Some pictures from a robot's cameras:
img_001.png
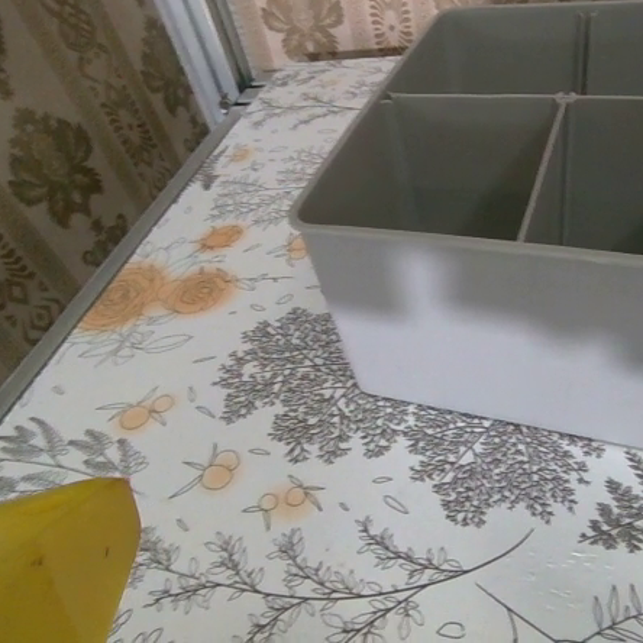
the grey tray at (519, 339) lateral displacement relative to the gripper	right 28 mm
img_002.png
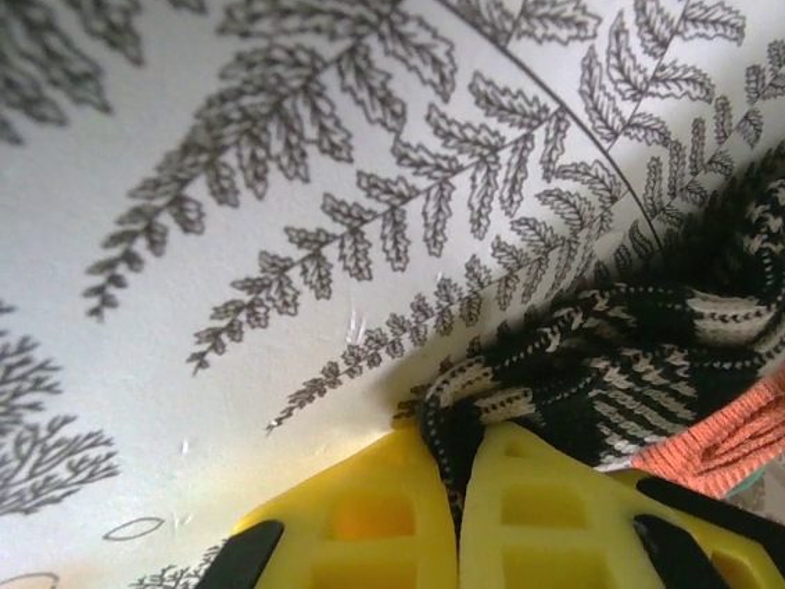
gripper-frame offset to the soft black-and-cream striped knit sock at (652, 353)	right 30 mm; up 21 mm; forward 1 mm
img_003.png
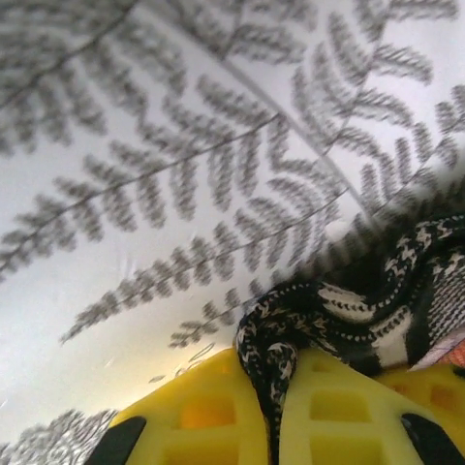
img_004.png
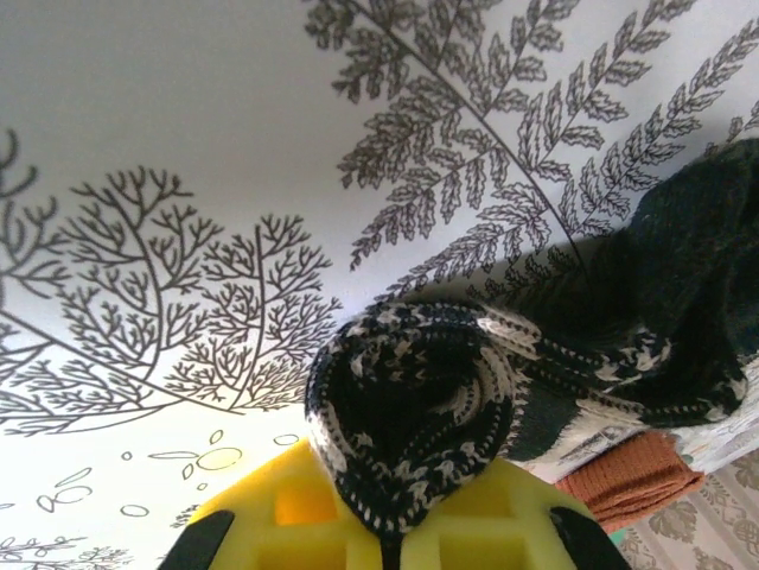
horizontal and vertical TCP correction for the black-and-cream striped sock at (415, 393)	right 4 mm; up 16 mm
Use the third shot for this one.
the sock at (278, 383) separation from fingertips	19 mm
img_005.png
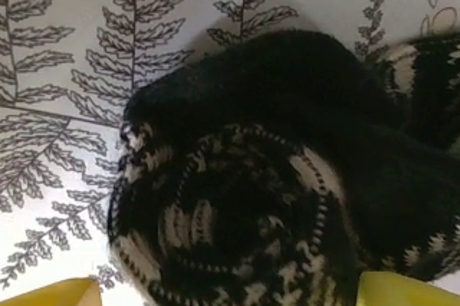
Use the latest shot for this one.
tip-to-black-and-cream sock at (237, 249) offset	right 1 mm; up 16 mm; back 5 mm
